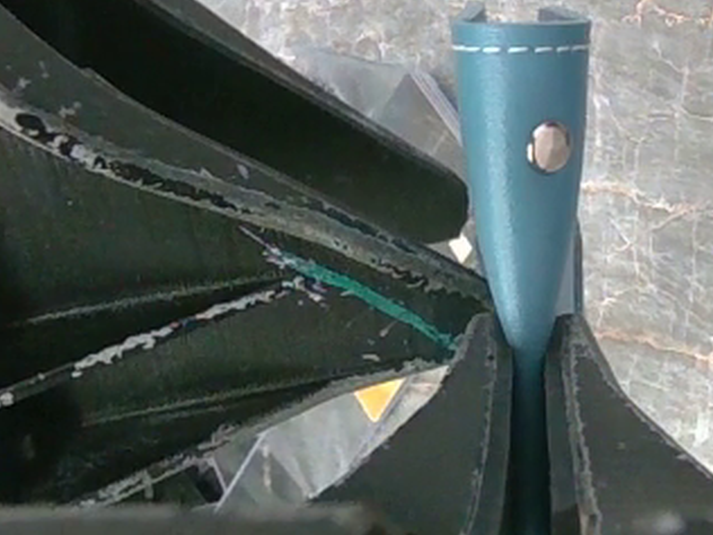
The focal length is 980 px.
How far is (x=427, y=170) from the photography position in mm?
185

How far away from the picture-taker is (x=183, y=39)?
0.167 meters

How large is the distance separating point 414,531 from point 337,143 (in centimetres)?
11.5

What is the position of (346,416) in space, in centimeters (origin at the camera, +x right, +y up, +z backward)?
(-0.3, -6.9, -46.5)

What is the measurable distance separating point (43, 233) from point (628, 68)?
246 millimetres

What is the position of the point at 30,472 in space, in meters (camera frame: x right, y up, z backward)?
(-0.047, -0.030, -0.157)

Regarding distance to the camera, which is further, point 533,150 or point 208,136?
point 208,136

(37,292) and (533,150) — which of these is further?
(37,292)

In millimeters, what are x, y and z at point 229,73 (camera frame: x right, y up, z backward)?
(-21, 33, -171)

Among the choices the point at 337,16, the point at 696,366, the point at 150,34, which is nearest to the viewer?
the point at 150,34

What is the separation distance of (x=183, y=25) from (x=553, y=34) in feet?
0.239

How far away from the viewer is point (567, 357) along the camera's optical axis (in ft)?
0.386

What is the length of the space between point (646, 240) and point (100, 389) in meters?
0.222

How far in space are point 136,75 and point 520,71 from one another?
0.077 m

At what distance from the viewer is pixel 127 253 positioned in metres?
0.145

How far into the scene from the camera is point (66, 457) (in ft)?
0.520

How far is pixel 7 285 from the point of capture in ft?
0.479

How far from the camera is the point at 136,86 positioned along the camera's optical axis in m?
0.171

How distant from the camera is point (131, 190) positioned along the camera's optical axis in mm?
139

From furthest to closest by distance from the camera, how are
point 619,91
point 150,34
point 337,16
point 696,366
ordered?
point 337,16 → point 619,91 → point 696,366 → point 150,34

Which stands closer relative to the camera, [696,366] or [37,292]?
[37,292]

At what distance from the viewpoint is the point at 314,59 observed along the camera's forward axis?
48.8cm
